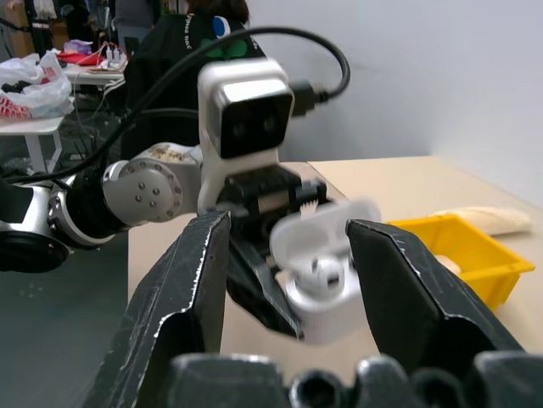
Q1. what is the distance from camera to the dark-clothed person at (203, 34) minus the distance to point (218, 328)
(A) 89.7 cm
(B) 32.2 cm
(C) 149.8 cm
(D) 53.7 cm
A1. (A) 89.7 cm

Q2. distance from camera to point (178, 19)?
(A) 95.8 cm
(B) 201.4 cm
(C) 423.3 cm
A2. (A) 95.8 cm

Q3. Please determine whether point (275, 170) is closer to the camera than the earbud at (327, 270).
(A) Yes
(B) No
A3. (B) No

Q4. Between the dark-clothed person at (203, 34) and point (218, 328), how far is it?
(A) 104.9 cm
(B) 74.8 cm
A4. (A) 104.9 cm

